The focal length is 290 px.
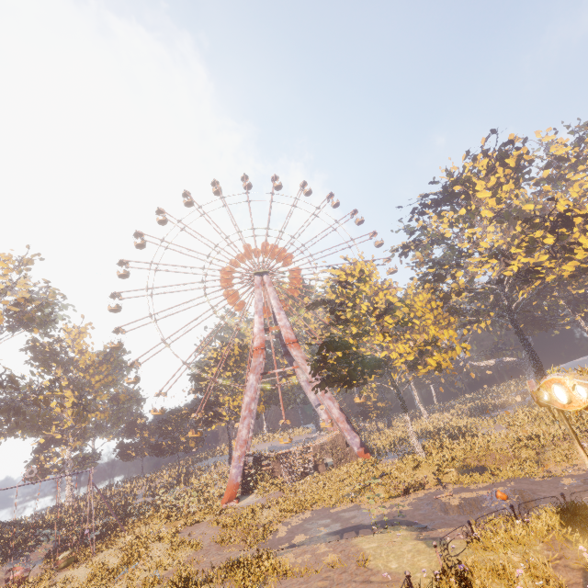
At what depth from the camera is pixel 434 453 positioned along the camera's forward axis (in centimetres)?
2498

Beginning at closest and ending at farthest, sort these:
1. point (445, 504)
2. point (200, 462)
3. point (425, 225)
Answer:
point (445, 504), point (425, 225), point (200, 462)

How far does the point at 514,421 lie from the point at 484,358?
54530 millimetres

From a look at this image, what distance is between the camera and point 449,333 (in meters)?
23.0

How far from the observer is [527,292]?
113 feet

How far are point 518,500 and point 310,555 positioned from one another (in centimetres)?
1128

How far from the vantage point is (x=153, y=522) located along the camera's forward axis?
2589cm

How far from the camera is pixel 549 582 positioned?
7.77 m

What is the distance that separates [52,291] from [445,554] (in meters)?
46.9

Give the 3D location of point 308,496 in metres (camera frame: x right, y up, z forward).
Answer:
(1.18, -16.84, 24.44)

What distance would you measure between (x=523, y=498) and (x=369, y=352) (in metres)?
13.7

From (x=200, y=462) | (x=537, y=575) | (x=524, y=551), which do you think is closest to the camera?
(x=537, y=575)

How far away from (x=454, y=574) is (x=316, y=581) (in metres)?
5.04

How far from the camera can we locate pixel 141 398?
6588 cm

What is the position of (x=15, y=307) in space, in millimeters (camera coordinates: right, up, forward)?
(-37404, -1787, 39438)

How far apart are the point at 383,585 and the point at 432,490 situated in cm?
1295

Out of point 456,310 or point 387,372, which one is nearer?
point 387,372

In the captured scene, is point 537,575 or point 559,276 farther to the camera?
point 559,276

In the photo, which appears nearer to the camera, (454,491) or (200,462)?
(454,491)

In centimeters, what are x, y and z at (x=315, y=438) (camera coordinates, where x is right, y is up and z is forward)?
(467, -3128, 6356)

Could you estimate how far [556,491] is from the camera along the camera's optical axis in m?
15.5

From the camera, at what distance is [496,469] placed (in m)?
20.3

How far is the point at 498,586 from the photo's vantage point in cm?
845
